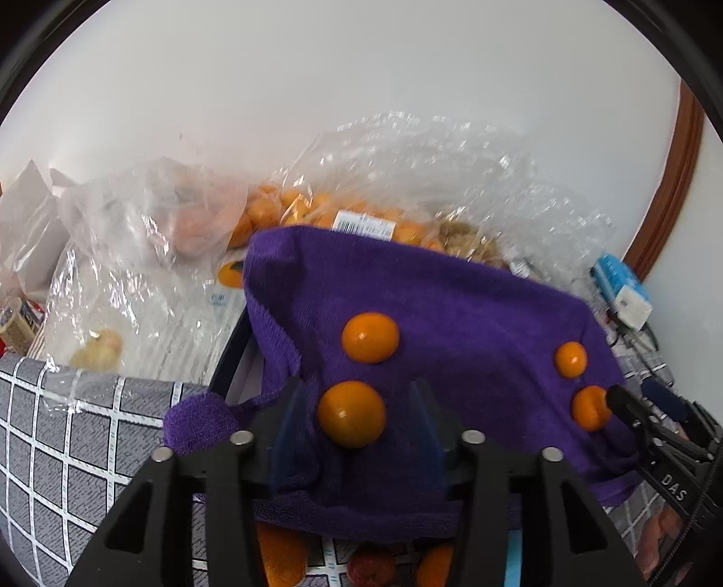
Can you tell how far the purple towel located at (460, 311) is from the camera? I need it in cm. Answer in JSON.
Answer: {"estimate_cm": 23.1}
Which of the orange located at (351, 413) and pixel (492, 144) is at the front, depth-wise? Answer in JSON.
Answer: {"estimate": "orange located at (351, 413)"}
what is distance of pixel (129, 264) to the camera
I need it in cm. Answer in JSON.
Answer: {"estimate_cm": 15.8}
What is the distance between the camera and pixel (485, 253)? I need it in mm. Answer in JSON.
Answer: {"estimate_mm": 259}
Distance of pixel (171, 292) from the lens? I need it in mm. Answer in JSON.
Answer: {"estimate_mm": 168}
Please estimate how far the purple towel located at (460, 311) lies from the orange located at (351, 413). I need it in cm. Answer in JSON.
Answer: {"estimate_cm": 14.9}
